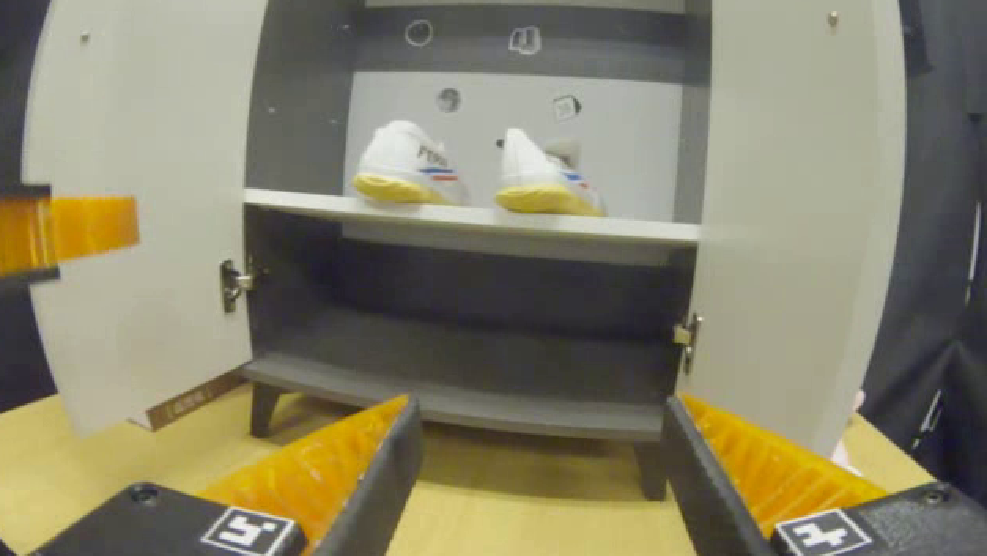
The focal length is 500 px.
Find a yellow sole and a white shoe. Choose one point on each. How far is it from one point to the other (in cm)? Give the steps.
Yellow sole: at (543, 197), depth ≈ 43.2 cm
White shoe: at (403, 166), depth ≈ 44.3 cm
Difference across the image ≈ 13.1 cm
Depth difference = 44.3 - 43.2 = 1.1 cm
Straight-line distance = √(difference across the image² + depth difference²) = √(13.1² + 1.1²) = 13.1 cm
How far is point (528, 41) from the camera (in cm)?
70.0
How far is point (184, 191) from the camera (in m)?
0.376
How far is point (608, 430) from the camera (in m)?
0.380
